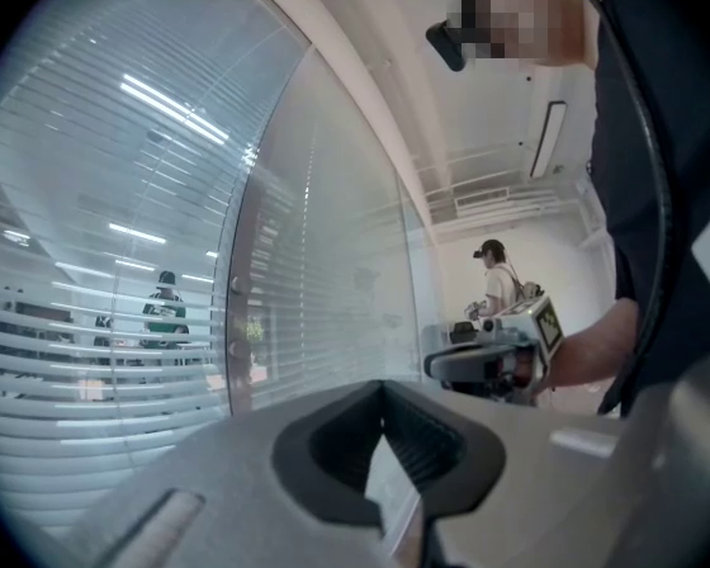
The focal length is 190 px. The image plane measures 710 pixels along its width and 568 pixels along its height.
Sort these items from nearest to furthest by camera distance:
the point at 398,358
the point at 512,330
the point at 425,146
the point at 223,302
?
the point at 512,330 → the point at 223,302 → the point at 398,358 → the point at 425,146

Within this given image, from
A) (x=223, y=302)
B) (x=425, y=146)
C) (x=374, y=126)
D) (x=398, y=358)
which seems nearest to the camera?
(x=223, y=302)

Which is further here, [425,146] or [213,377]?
[425,146]

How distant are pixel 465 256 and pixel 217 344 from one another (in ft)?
11.502

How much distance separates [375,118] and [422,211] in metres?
1.353

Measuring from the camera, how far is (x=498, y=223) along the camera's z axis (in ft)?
8.989

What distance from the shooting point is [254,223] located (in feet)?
0.997

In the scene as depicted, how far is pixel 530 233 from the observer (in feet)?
8.030

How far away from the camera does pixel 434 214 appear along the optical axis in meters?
3.141

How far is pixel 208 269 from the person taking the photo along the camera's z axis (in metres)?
0.246

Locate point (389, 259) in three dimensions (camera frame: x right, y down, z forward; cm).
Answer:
(16.5, -11.8, 89.4)

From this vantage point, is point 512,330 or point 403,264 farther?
point 403,264

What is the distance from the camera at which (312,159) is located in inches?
19.26

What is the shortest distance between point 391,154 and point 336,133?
0.874m

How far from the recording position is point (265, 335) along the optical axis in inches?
11.80

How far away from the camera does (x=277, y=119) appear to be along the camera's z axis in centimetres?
37.5

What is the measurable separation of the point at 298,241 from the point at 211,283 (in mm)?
205

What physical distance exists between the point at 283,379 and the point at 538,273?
11.901 ft

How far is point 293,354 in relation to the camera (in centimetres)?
34.4

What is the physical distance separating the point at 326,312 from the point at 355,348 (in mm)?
157

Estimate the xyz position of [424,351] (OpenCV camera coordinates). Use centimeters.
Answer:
(46.0, 45.8, 119.3)

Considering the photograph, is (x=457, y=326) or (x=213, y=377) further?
(x=457, y=326)

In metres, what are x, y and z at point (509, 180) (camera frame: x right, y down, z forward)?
(2.504, -1.741, 2.382)
